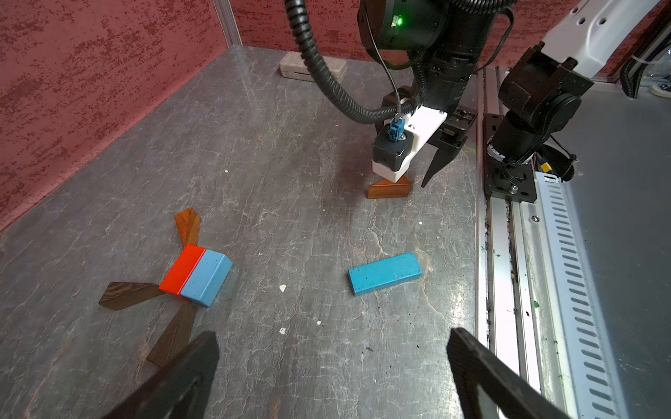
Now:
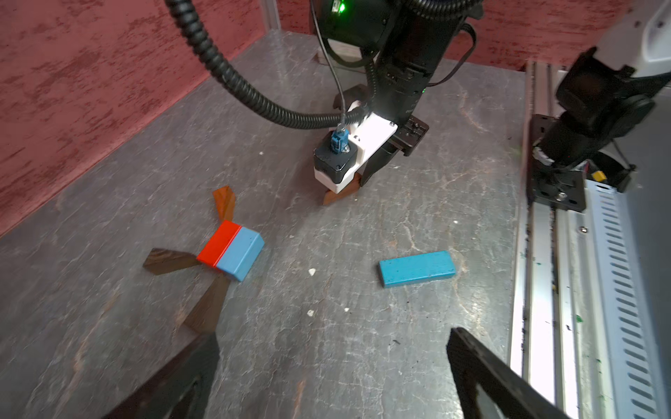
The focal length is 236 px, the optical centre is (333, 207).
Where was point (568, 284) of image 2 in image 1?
[525, 272]
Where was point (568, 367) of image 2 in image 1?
[530, 352]
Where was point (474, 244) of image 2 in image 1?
[438, 243]
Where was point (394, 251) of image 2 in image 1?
[363, 257]
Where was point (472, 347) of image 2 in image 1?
on the gripper
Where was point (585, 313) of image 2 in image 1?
[541, 298]
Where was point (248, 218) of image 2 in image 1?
[215, 240]
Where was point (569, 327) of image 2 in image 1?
[529, 313]
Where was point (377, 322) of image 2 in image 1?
[350, 332]
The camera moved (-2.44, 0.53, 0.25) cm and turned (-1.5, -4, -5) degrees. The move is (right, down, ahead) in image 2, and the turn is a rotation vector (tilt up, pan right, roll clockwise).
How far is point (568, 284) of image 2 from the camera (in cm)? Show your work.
Match in image 1: (525, 272)
Lens distortion: small
Without the rotation = (525, 272) rotated by (1.5, 4, 5) degrees = (546, 287)
Shift in x = 546 - 568 = -22 px
Pixels from centre = 546 - 333 = 213 px
Depth = (focal length · move right - pixels from centre · move ahead) / shift = (236 · (-2.44) - 213 · 0.25) / (-22) = (-575.84 - 53.25) / (-22) = -629.09 / (-22) = 28.6 cm
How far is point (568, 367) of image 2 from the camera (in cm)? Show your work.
Match in image 1: (530, 352)
Lens distortion: small, but non-square pixels can throw off triangulation
Depth by eye ≈ 24.2 cm
